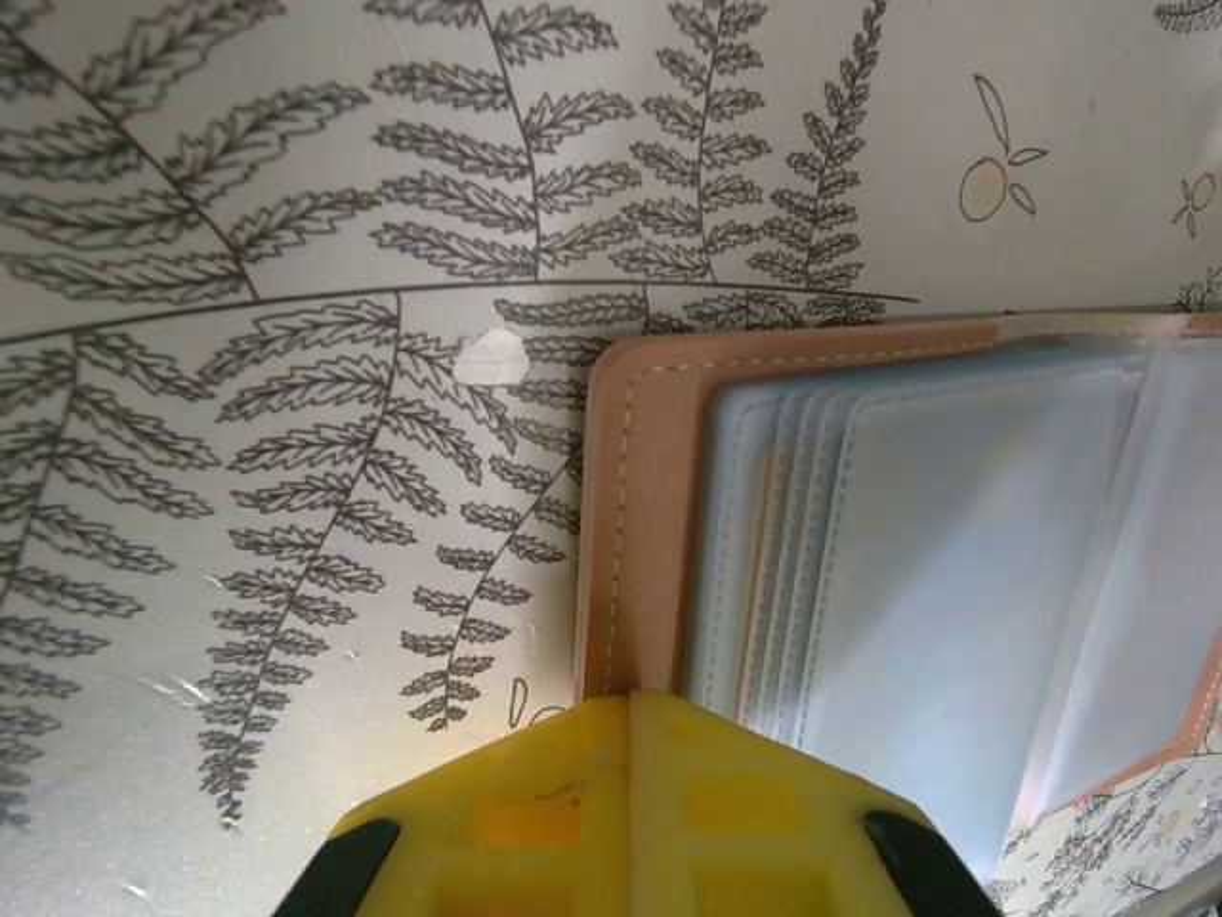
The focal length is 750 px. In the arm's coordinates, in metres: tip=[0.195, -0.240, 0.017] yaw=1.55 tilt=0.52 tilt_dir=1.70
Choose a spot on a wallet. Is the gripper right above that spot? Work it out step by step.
Wallet: pixel (913, 549)
Going straight down, the gripper lands at: (615, 712)
Offset right in the picture ≈ 0.041 m
Offset up in the picture ≈ 0.018 m
Picture right, in the arm's axes = (cos(yaw), sin(yaw)) = (cos(1.55), sin(1.55)) = (0.021, 1.000)
Picture up, in the arm's axes = (-sin(yaw), cos(yaw)) = (-1.000, 0.021)
Move = offset right × picture right + offset up × picture up = 0.041 × (0.021, 1.000) + 0.018 × (-1.000, 0.021) = (-0.017, 0.041) m
Goal = tip + move = (0.195, -0.240) + (-0.017, 0.041) = (0.178, -0.199) m
Length of the move = √((-0.017)² + 0.041²) = 0.044 m
Lined up (within 0.02 m)? 0.044 ≥ 0.02, so no
